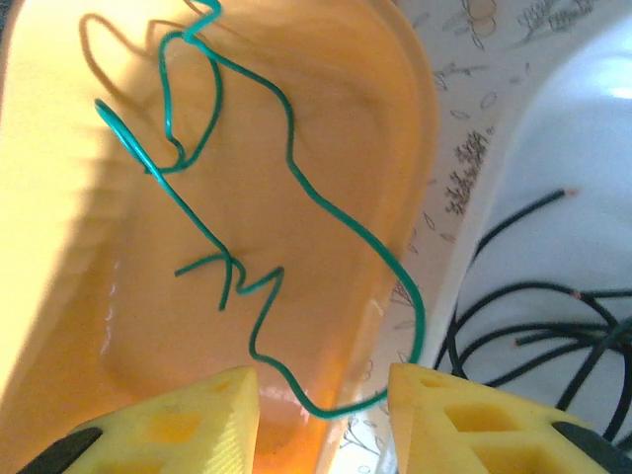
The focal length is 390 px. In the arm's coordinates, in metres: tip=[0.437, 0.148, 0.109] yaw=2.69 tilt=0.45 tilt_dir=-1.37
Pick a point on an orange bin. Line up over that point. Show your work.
Orange bin: pixel (80, 297)
Going straight down, the gripper lands at: (348, 342)
Offset right in the picture ≈ -0.153 m
Offset up in the picture ≈ -0.004 m
Picture right, in the arm's axes = (cos(yaw), sin(yaw)) = (cos(2.69), sin(2.69)) = (-0.900, 0.436)
Picture up, in the arm's axes = (-sin(yaw), cos(yaw)) = (-0.436, -0.900)
Move = offset right × picture right + offset up × picture up = -0.153 × (-0.900, 0.436) + (-0.004) × (-0.436, -0.900) = (0.139, -0.063) m
New position = tip + move = (0.437, 0.148) + (0.139, -0.063) = (0.576, 0.085) m
Distance to move = √(0.139² + (-0.063)²) = 0.153 m
Already lined up (within 0.02 m)? 0.153 ≥ 0.02, so no
